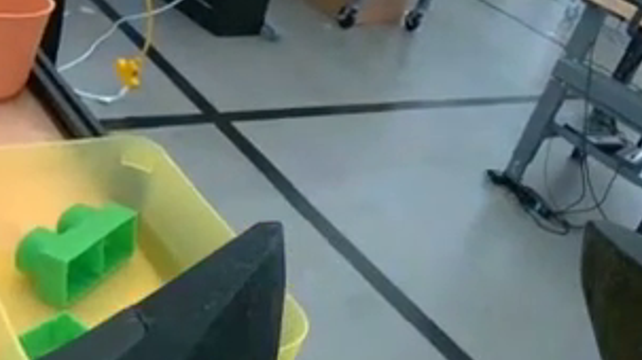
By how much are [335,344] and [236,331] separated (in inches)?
63.63

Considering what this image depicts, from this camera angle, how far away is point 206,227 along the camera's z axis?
1.285ft

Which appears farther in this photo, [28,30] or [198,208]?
[28,30]

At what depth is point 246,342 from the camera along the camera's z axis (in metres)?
0.086

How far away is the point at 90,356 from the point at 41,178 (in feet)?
1.185

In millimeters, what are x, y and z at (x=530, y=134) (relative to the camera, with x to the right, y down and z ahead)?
(804, -174, 2573)

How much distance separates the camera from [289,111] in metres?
2.613

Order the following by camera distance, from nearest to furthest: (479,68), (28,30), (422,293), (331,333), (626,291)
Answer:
(626,291)
(28,30)
(331,333)
(422,293)
(479,68)

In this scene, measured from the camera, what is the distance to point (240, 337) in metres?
0.083

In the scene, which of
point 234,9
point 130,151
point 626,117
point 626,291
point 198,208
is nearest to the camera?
point 626,291

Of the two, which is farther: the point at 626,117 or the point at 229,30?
the point at 229,30

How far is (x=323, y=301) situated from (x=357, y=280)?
151 mm

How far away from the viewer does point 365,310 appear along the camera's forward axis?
5.858 ft

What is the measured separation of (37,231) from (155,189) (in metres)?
0.071

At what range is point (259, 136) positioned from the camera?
93.96 inches

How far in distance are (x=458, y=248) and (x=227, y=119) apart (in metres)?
0.905

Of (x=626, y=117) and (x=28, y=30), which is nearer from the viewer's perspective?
(x=28, y=30)

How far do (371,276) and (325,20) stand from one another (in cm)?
206.1

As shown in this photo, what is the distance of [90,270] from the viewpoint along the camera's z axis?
0.396 meters

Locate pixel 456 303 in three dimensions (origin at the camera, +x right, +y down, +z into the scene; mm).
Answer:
(381, 345, 1925)

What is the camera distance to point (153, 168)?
42.7 centimetres

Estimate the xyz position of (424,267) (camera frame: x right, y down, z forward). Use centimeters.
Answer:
(30.8, 25.7, 202.8)

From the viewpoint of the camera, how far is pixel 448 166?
2.622 meters
